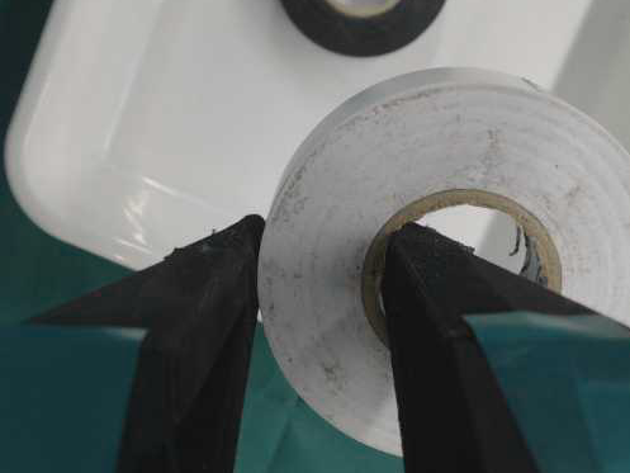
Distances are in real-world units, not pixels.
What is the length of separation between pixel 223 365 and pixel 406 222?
0.133 ft

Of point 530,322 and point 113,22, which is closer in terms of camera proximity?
point 530,322

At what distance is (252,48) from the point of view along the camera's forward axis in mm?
324

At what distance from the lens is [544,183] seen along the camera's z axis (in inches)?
5.37

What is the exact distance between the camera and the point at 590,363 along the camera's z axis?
0.08 m

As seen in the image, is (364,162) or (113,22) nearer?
(364,162)

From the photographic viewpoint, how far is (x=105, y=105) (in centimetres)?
32.3

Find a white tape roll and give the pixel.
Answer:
[475,241]

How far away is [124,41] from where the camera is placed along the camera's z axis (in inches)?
12.48

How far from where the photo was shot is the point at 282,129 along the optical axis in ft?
1.08

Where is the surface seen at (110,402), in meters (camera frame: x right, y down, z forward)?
(-0.020, 0.016, 0.078)

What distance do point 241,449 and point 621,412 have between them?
291mm

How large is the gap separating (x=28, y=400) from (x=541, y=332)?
0.05 metres

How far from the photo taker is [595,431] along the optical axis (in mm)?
75

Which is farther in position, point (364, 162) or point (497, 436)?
point (364, 162)

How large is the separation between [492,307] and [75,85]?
0.792 ft

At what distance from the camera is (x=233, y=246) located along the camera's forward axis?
0.14m

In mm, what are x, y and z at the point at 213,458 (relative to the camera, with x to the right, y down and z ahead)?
(-15, 33, 121)
